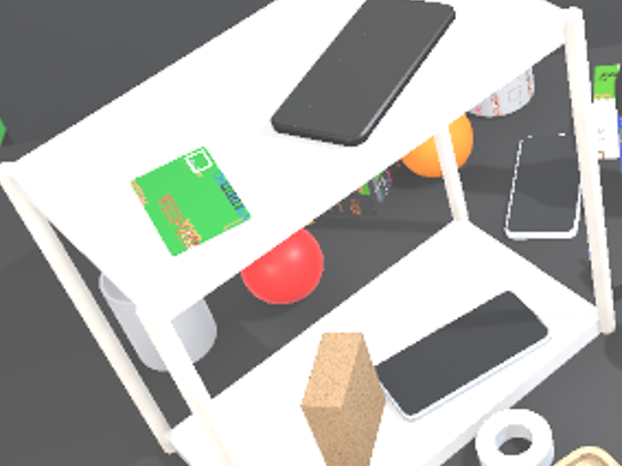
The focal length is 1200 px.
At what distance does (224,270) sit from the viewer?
2.405 feet

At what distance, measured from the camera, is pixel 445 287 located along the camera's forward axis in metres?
1.090

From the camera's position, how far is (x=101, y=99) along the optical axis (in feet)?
5.306

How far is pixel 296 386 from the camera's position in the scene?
3.451 ft

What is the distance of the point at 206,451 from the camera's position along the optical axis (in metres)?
1.026

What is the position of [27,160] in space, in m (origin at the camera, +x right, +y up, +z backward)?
(-0.190, 0.048, -0.845)

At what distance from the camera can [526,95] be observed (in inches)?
49.60

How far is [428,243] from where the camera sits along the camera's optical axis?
44.72 inches

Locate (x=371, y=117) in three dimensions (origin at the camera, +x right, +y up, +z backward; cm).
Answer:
(3.9, 7.4, -77.3)

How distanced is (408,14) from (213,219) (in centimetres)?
21.3

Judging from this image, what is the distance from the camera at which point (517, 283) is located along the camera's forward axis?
3.513 ft

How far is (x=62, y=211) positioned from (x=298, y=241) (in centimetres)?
35.0

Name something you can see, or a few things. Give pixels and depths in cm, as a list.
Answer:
- phone (461, 355): 101.7 cm
